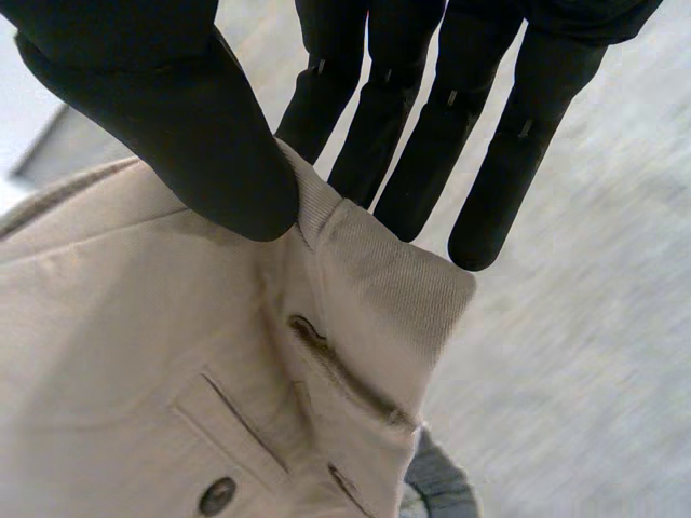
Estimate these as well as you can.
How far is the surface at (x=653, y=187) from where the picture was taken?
0.476 meters

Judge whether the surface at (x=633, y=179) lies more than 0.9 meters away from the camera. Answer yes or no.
No

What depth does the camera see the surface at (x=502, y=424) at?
0.483 meters

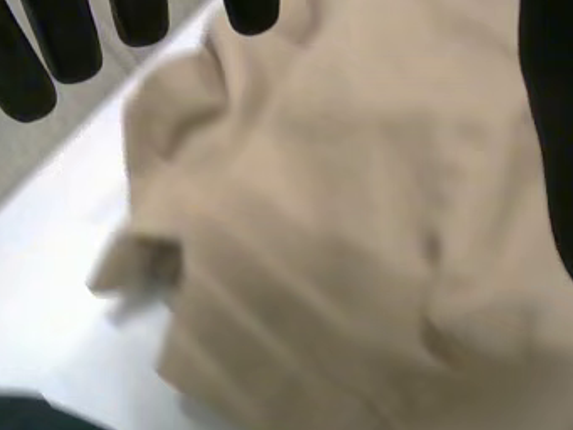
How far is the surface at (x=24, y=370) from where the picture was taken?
0.386 meters

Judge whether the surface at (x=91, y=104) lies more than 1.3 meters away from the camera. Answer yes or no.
No

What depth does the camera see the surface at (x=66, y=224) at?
0.497 meters

